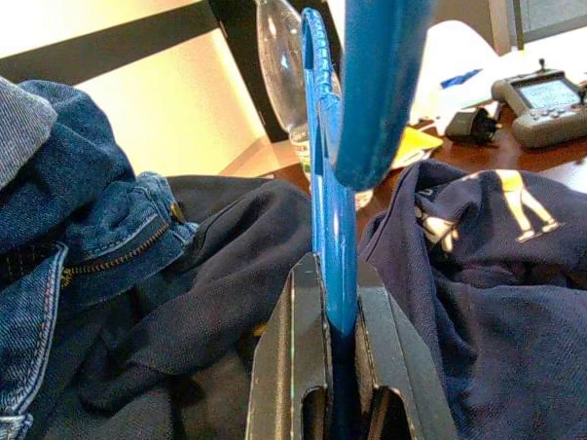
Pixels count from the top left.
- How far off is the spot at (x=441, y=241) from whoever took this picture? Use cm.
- About 24 centimetres
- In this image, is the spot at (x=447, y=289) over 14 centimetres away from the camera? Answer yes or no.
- Yes
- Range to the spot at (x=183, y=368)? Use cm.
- About 17 centimetres
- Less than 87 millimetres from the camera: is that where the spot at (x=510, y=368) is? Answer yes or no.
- No
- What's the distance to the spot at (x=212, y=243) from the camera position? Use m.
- About 0.24 metres
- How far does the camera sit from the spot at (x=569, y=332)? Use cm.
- About 17 centimetres
